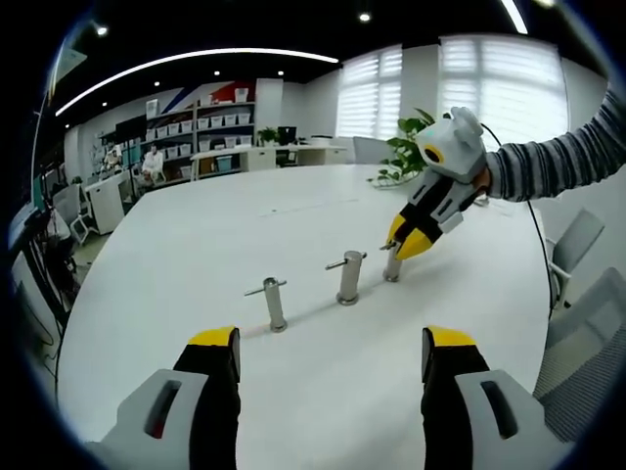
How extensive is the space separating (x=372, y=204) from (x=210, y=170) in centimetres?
449.5

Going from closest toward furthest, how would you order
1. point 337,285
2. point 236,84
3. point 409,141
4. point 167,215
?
1. point 337,285
2. point 167,215
3. point 409,141
4. point 236,84

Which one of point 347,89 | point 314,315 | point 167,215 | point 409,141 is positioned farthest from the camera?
point 347,89

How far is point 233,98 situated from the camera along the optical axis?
12.491 feet

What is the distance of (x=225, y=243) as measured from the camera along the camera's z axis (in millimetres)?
344

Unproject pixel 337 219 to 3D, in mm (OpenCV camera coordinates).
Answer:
(25, -44, 459)

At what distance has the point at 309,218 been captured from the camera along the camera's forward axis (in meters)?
0.46

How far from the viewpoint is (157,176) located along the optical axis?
2631mm

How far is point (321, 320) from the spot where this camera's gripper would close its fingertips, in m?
0.10

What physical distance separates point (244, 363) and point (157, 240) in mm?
351

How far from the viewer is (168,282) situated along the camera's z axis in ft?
0.77

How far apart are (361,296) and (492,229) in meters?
0.53

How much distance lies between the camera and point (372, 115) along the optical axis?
3.05 metres

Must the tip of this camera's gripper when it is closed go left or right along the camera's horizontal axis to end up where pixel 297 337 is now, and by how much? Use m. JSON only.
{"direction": "left", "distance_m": 0.033}

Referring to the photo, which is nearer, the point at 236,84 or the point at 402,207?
the point at 402,207

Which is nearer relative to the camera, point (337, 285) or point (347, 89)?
point (337, 285)

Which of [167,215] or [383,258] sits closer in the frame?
[383,258]

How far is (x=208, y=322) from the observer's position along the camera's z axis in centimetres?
19.2

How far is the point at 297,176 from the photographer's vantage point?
2.801ft

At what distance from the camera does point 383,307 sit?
0.23 m

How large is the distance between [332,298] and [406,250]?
107mm

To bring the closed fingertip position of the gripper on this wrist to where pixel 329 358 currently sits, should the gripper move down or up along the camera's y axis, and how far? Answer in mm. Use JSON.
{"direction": "down", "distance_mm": 53}

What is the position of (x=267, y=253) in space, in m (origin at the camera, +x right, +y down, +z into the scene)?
(-0.096, 0.022, 0.326)

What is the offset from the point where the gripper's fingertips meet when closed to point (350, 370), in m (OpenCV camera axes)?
(0.018, 0.060, 0.045)

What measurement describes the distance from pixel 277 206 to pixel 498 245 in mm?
586

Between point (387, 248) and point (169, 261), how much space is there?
346 millimetres

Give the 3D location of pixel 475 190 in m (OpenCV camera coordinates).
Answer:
(0.174, -0.057, 0.192)
